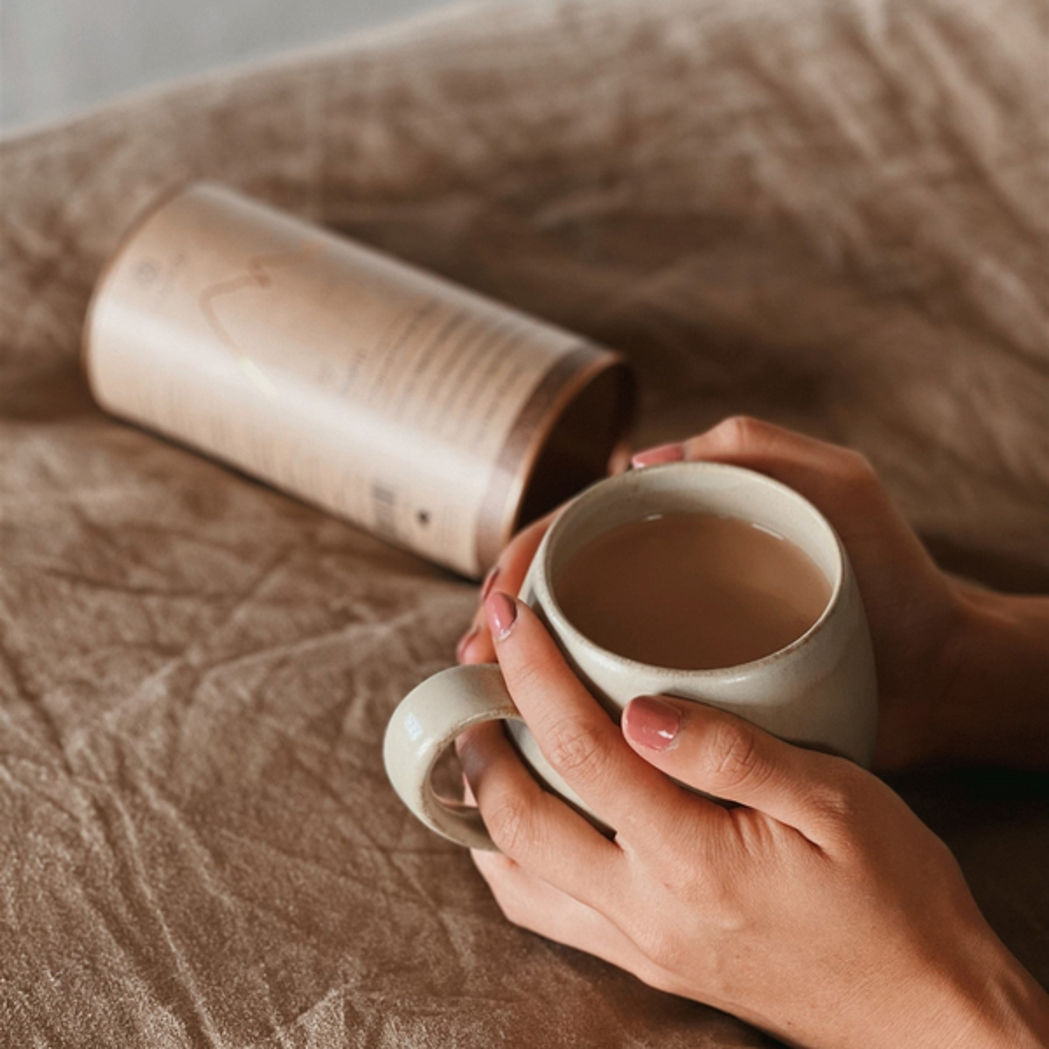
Query: Taking 200 mm as the threshold, is the ceramic mug seen at (750,691) beyond it from the camera? True or false?
Result: True.
Query: How far does the mug rim seen at (653,666) lie from the point of view of this shot, in mm?
Result: 412
Query: I'd like to know the distance between the kraft paper packaging seen at (352,378) and the ceramic mug seen at (750,691). Answer in mm.
Result: 225
Query: Find the real distance, not the image one, between the surface at (740,579) and the mug rim seen at (653,666). Answer in mm.
Result: 56
Query: Which is nearer to us in this shot, the kraft paper packaging seen at (352,378) or the surface at (382,123)?
Result: kraft paper packaging seen at (352,378)
